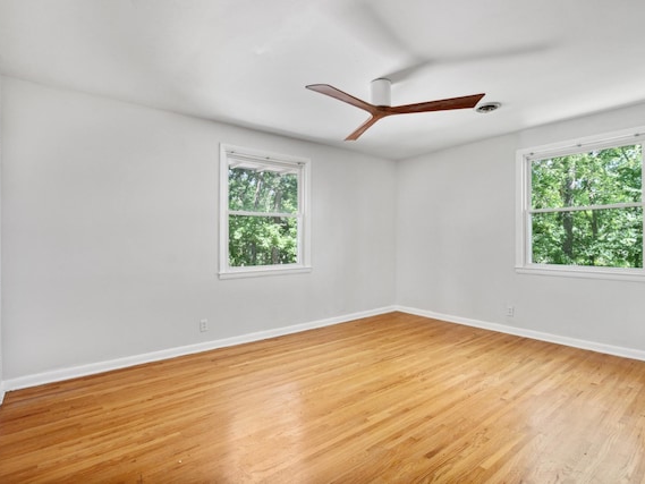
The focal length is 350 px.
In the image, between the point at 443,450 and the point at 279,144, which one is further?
the point at 279,144

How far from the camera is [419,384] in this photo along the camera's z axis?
118 inches

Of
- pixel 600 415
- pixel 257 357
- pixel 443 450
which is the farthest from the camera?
pixel 257 357

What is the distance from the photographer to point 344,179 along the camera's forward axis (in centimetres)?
527

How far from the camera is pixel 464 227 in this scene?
16.8 feet

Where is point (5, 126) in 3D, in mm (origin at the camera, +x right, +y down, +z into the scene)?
(-2552, -930, 2757)

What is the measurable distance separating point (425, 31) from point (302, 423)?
2673 millimetres

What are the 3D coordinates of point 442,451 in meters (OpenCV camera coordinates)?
(0.68, 1.20, 2.06)

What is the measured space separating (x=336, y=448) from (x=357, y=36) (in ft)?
8.42

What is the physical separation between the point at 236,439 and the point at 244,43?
2565mm

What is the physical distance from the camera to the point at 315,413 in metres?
2.49

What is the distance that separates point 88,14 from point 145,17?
328 mm

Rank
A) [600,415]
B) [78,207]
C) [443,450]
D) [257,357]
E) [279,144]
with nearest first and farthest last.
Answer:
[443,450] → [600,415] → [78,207] → [257,357] → [279,144]

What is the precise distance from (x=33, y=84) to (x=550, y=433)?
4.62 meters

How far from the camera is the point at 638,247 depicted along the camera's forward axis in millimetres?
3744

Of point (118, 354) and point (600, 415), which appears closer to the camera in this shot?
point (600, 415)

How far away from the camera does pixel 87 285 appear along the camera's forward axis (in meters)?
3.11

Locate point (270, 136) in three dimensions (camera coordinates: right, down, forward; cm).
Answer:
(-66, -132, 442)

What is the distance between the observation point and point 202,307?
151 inches

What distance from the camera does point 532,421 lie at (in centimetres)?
242

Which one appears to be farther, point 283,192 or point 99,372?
point 283,192

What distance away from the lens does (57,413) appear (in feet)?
7.93

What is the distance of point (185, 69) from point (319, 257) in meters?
2.90
